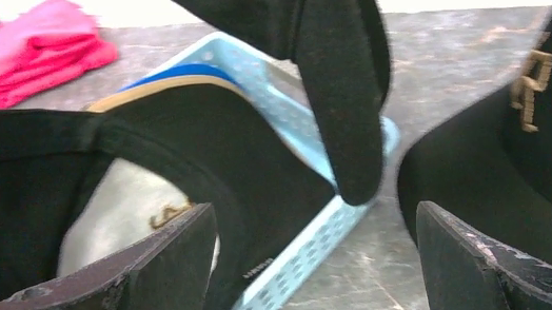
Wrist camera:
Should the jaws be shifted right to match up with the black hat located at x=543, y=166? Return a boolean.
true
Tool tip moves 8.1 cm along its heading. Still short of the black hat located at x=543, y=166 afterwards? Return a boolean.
false
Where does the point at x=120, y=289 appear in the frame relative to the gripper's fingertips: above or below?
below
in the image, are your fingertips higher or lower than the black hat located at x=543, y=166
lower
